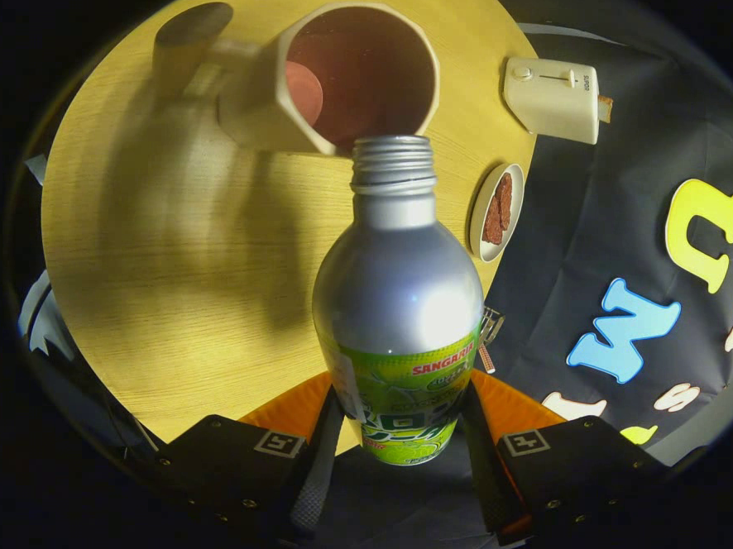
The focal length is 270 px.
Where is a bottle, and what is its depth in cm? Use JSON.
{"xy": [397, 296], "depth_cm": 7.6}
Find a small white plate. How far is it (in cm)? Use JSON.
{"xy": [493, 250], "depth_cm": 51.0}
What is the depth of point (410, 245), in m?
0.081
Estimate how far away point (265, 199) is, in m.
0.180
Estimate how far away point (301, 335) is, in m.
0.252
